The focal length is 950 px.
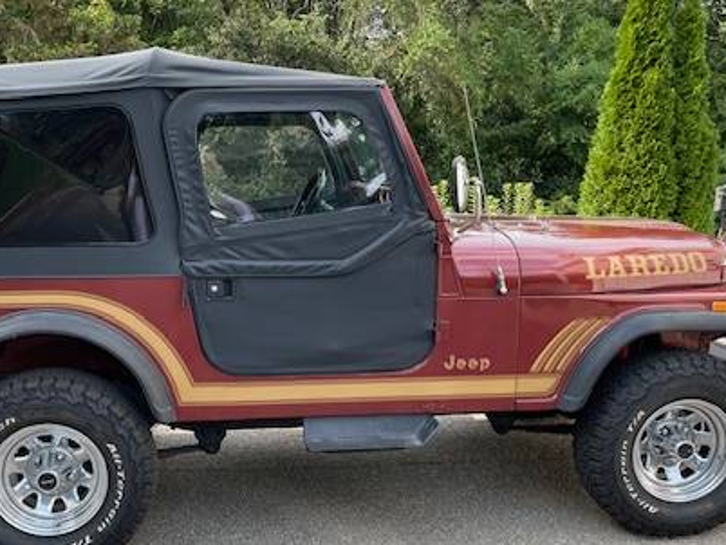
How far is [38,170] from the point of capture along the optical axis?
3594 mm

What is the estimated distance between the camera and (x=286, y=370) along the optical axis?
3.75 meters

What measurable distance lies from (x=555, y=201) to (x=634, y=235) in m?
16.1

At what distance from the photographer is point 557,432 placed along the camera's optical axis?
14.2 ft

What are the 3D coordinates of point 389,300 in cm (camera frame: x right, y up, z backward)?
(10, -11, -378)

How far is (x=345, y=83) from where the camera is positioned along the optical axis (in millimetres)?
3719

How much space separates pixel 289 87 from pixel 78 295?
3.76ft

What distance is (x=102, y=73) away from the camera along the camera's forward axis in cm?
362

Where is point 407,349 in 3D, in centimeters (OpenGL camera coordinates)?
(18, -31, -382)

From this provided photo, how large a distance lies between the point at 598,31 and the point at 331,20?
630 centimetres

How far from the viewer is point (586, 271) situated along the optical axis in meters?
3.94

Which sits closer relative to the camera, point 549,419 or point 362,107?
point 362,107

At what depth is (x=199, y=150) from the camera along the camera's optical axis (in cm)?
365

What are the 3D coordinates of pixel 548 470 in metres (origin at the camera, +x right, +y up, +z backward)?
(0.93, -1.00, -4.78)

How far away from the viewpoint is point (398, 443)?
376 centimetres

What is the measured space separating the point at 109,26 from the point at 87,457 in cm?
1494

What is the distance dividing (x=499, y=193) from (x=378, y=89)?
16566 mm

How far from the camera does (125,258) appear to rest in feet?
11.9

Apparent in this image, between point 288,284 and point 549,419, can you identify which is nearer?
point 288,284

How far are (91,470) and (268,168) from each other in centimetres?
139
